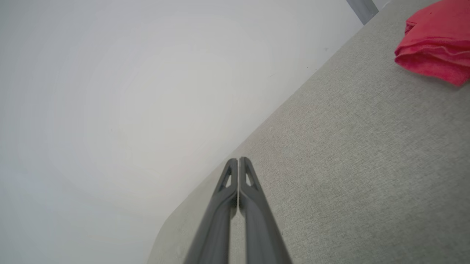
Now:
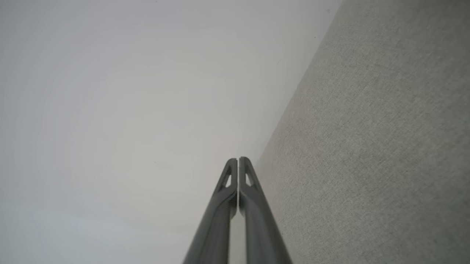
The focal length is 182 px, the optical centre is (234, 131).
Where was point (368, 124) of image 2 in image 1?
[335, 161]
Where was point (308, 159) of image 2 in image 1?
[274, 175]
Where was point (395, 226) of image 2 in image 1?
[335, 252]
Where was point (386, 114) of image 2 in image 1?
[352, 157]
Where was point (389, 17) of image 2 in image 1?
[377, 78]
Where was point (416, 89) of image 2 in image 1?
[381, 145]
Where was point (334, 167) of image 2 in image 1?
[296, 189]
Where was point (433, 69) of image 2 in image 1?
[399, 135]
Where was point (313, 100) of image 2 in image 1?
[293, 124]
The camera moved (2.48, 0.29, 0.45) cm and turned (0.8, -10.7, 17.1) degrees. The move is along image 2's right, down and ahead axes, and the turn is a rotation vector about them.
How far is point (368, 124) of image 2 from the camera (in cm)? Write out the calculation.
Match in image 1: (335, 161)
Lens distortion: small
With the camera's turn undone = (335, 161) rotated by (-0.8, 10.7, -17.1) degrees = (391, 127)
Parallax in x = 391 − 368 = 23 px
Pixels from centre = 391 − 234 = 157 px
Depth = (focal length × move right − pixels from centre × move ahead) ÷ parallax = (182 × 2.48 − 157 × 0.45) ÷ 23 = (451.36 − 70.65) ÷ 23 = 380.71 ÷ 23 = 16.6 cm
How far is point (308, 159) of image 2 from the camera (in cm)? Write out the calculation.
Match in image 1: (274, 175)
Lens distortion: small
With the camera's turn undone = (274, 175) rotated by (-0.8, 10.7, -17.1) degrees = (324, 161)
Parallax in x = 324 − 308 = 16 px
Pixels from centre = 324 − 234 = 90 px
Depth = (focal length × move right − pixels from centre × move ahead) ÷ parallax = (182 × 2.48 − 90 × 0.45) ÷ 16 = (451.36 − 40.5) ÷ 16 = 410.86 ÷ 16 = 25.7 cm
